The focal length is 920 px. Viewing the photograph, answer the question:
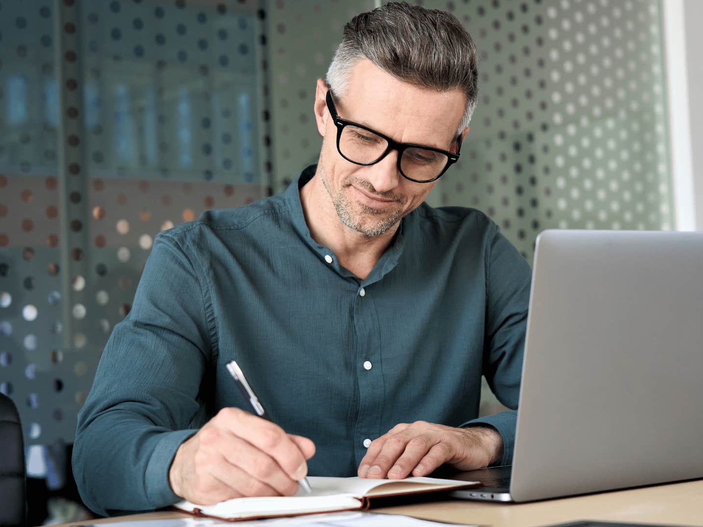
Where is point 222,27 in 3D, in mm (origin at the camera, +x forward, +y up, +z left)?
(2675, 685, 374)

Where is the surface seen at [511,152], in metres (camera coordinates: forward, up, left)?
(3.28, 0.40, -0.58)

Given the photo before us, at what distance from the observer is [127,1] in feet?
8.32

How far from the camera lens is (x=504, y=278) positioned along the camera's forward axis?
167cm

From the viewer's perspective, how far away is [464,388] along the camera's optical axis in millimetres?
1574

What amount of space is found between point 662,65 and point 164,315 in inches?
119

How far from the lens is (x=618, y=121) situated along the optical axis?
360 cm

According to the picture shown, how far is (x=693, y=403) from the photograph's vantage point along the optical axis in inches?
39.8

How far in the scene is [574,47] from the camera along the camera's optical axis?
3.50 m

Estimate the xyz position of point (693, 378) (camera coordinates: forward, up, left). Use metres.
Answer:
(1.01, -0.13, -0.38)

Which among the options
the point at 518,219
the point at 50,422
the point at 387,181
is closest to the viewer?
the point at 387,181

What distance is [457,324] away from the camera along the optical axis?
1.60 m

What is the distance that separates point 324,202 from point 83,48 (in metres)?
1.22

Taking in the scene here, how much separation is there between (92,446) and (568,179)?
102 inches

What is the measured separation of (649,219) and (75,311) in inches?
91.4

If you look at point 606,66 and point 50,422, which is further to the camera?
point 606,66

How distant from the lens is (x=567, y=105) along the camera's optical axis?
3451mm

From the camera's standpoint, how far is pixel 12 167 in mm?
2356

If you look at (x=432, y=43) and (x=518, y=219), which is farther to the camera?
(x=518, y=219)

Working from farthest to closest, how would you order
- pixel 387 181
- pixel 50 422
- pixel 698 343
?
pixel 50 422, pixel 387 181, pixel 698 343

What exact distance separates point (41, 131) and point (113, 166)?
20 cm

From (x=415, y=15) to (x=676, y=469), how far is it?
32.1 inches

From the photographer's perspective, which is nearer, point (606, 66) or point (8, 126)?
point (8, 126)
